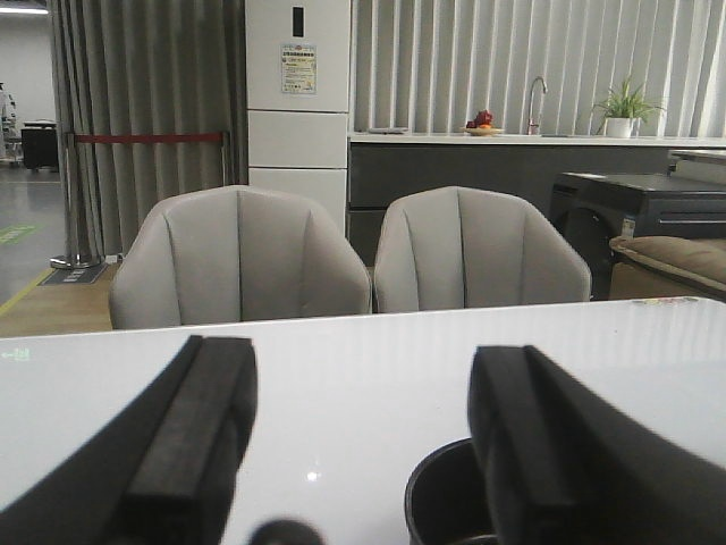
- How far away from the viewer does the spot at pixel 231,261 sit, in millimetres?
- 1149 millimetres
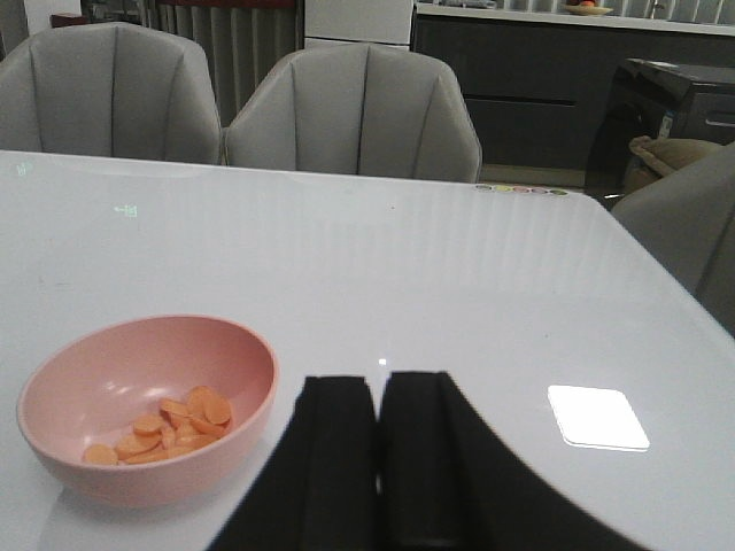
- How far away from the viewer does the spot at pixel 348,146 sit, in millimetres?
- 1142 millimetres
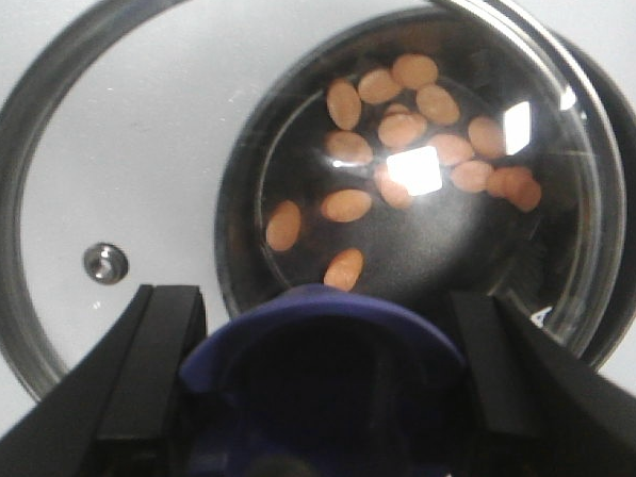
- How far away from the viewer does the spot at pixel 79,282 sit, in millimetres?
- 281 millimetres
